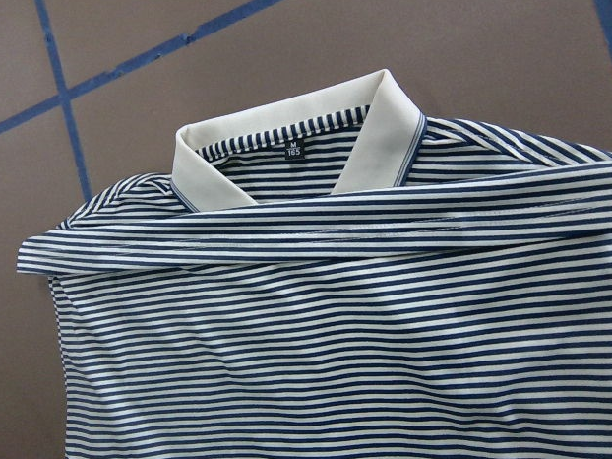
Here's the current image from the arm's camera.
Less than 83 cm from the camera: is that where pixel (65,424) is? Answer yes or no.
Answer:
Yes.
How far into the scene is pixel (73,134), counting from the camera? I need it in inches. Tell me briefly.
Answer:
Seen from the camera, pixel (73,134) lies at a depth of 14.8 in.
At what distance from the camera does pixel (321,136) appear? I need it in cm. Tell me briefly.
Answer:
Along the camera's viewing axis, pixel (321,136) is 31.2 cm out.
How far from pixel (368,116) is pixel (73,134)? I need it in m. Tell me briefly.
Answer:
The straight-line distance between pixel (73,134) and pixel (368,116) is 0.247 m.
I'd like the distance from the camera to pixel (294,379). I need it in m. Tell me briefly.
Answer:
From the viewpoint of this photo, pixel (294,379) is 0.317 m away.
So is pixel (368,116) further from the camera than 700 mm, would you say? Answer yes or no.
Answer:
No.
